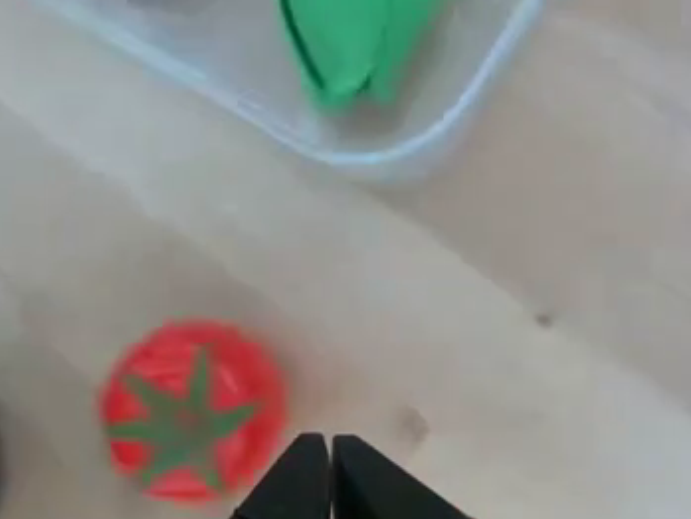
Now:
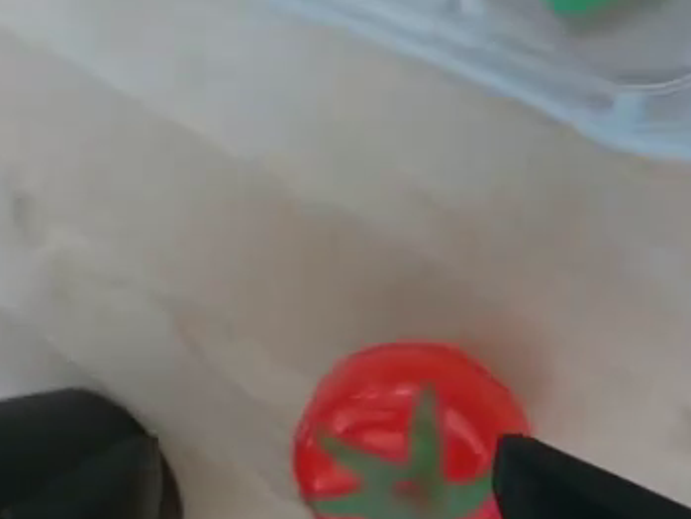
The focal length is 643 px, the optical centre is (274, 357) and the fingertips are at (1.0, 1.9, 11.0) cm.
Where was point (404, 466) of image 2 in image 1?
[184, 400]
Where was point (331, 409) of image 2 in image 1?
[136, 359]
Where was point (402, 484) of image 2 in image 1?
[182, 414]
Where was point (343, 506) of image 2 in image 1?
[135, 430]
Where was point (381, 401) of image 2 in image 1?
[174, 353]
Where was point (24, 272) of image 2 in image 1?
out of view
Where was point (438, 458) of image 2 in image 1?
[208, 396]
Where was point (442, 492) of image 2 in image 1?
[211, 422]
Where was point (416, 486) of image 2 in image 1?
[192, 416]
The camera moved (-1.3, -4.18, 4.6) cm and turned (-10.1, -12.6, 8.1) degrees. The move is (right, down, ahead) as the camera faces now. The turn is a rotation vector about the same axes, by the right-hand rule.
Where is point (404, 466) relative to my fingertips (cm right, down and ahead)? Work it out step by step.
Match in image 1: (184, 400)
Lens distortion: small
Without the rotation = (184, 400) rotated by (10.1, 12.6, -8.1) degrees = (325, 289)
Parallax in y = 289 − 466 = -177 px
Pixels from centre = 289 − 357 = -68 px
Depth = (focal length × move down − pixels from centre × move ahead) ÷ parallax = (643 × (-4.18) − (-68) × 4.6) ÷ (-177) = (-2687.74 − (-312.8)) ÷ (-177) = -2374.94 ÷ (-177) = 13.4 cm
Right of the camera = (x − centre x) × depth ÷ focal length = (404 − 274) × 13.4 ÷ 643 = 2.7 cm
Down from the camera = (y − centre y) × depth ÷ focal length = (466 − 357) × 13.4 ÷ 643 = 2.3 cm
Offset = (right, down, depth) − fingertips = (2.7, 2.3, 13.4) − (1.0, 1.9, 11.0) = (1.7, 0.4, 2.4) cm
Is that point where the fingertips would close? no
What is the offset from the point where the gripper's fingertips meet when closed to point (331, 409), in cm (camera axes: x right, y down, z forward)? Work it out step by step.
Match in image 1: (136, 359)
Lens distortion: small
Without the rotation = (136, 359) rotated by (10.1, 12.6, -8.1) degrees = (272, 255)
Parallax in y = 255 − 409 = -154 px
Pixels from centre = 255 − 357 = -102 px
Depth = (focal length × move down − pixels from centre × move ahead) ÷ parallax = (643 × (-4.18) − (-102) × 4.6) ÷ (-154) = (-2687.74 − (-469.2)) ÷ (-154) = -2218.54 ÷ (-154) = 14.4 cm
Right of the camera = (x − centre x) × depth ÷ focal length = (331 − 274) × 14.4 ÷ 643 = 1.3 cm
Down from the camera = (y − centre y) × depth ÷ focal length = (409 − 357) × 14.4 ÷ 643 = 1.2 cm
Offset = (right, down, depth) − fingertips = (1.3, 1.2, 14.4) − (1.0, 1.9, 11.0) = (0.3, -0.7, 3.4) cm
Is that point where the fingertips would close? no
